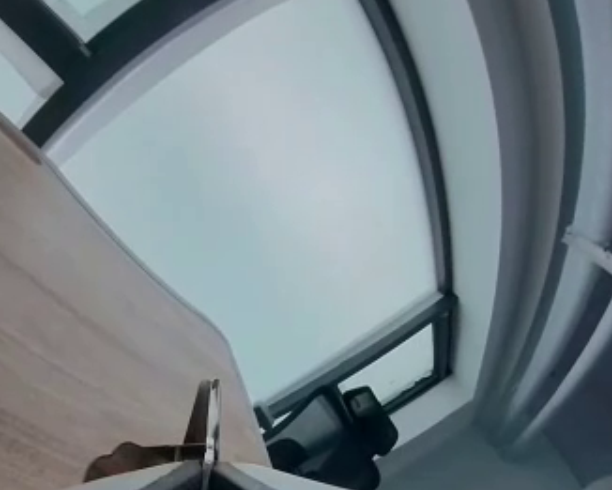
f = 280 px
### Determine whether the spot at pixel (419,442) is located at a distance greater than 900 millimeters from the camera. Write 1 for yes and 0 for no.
1

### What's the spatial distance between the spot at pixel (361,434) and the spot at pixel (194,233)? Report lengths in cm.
Somewhere around 115.1 centimeters.

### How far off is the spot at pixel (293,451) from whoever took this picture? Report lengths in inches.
I'd estimate 38.2 inches.

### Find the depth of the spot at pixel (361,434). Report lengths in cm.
It's about 117.1 centimeters away.

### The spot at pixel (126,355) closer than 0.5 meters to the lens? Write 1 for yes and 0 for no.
1

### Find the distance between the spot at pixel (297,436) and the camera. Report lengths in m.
1.076 meters or so.

